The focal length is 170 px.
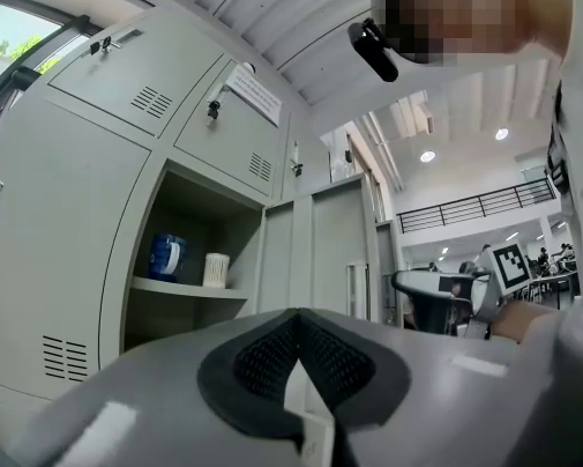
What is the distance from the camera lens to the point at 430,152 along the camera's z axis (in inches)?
171.85

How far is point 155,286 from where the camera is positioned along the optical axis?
0.245m

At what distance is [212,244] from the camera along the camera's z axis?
60.9 cm

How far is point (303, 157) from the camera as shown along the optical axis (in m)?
0.607

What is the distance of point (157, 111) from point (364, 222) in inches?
17.19

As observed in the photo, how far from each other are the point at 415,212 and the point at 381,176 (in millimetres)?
1813

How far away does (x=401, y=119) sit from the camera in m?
3.634

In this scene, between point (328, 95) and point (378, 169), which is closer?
point (328, 95)

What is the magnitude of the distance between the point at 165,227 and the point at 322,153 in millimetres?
704

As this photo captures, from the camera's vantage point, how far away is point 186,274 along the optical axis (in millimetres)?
567

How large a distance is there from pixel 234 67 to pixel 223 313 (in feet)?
2.476

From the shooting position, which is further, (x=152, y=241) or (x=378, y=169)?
(x=378, y=169)

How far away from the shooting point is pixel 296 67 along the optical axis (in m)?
1.178

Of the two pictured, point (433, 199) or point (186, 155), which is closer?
point (186, 155)

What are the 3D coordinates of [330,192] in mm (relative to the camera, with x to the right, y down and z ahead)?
(75, -79, 323)

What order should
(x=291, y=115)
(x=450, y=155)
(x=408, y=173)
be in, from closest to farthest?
1. (x=291, y=115)
2. (x=450, y=155)
3. (x=408, y=173)

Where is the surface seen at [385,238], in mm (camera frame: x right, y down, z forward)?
(273, 17, 471)

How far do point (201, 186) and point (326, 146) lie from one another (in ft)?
2.191

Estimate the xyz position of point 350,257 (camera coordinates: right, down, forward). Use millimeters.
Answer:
(93, 38, 267)

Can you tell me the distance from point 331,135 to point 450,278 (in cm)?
252.4

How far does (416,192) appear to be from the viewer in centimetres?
532.7

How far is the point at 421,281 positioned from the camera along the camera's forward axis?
18.8cm

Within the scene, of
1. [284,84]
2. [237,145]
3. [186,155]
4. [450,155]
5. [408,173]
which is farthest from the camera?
[408,173]
